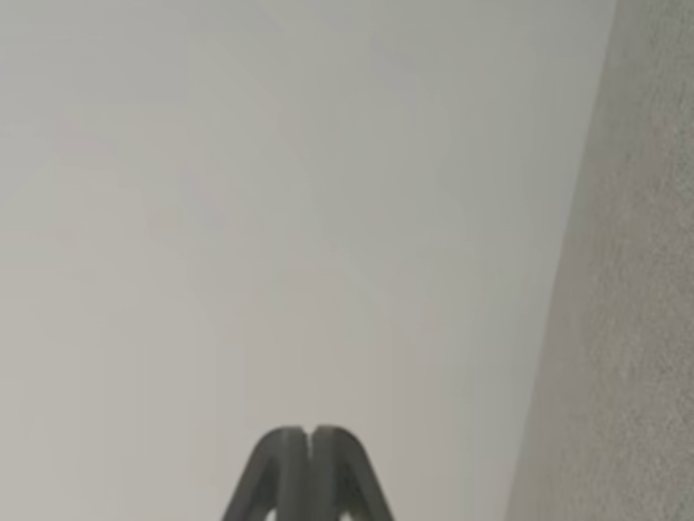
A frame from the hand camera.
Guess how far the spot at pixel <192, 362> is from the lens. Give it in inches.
24.5 inches.
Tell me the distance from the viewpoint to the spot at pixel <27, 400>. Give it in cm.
About 60.1 centimeters from the camera.
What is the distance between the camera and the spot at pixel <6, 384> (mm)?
I'd estimate 596 millimeters.
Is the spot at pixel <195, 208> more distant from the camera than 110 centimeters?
no
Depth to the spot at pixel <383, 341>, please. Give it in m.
About 0.655 meters from the camera.
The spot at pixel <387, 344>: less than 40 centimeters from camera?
no
